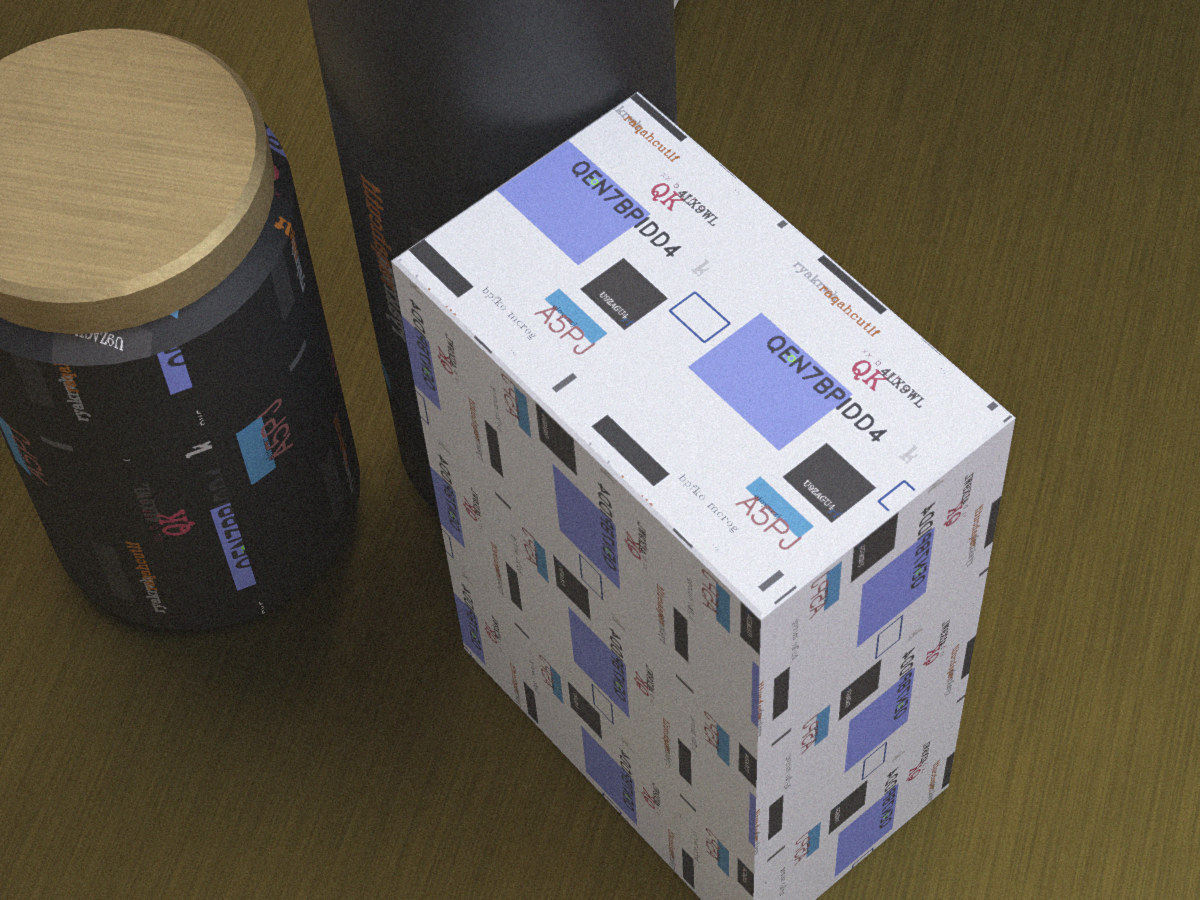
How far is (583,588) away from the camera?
1.669ft

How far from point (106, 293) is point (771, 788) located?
0.554 feet

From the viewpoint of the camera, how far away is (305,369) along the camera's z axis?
0.57 m

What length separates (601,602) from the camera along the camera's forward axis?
0.51m

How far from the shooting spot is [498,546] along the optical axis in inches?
21.26

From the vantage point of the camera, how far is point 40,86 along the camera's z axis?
53.5 cm

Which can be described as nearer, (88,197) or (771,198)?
(88,197)

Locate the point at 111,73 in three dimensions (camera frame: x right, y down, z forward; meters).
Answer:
(-0.106, -0.082, 0.537)

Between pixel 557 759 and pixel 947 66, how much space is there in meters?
0.24

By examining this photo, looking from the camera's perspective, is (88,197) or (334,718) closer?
(88,197)

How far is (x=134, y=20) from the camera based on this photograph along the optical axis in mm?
737

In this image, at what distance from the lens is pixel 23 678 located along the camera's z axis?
0.62 metres

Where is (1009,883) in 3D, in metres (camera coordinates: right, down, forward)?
(0.096, 0.101, 0.580)

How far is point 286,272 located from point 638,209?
0.09 metres

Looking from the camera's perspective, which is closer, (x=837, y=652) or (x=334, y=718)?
(x=837, y=652)

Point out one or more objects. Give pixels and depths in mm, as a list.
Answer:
- box (703, 504): 448 mm

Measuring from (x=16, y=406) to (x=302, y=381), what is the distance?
65 mm

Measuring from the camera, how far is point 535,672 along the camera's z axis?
578 millimetres
